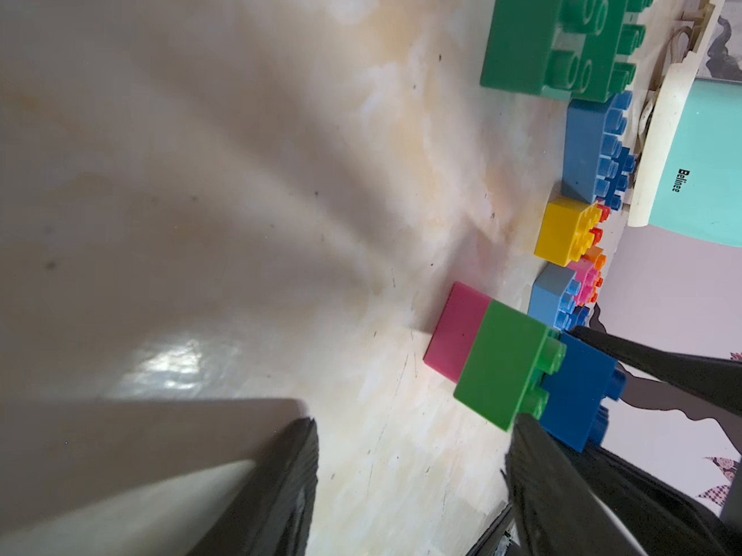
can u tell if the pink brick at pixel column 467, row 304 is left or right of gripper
right

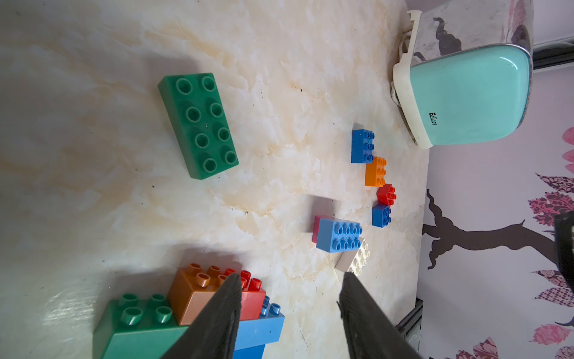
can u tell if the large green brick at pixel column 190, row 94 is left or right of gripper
left

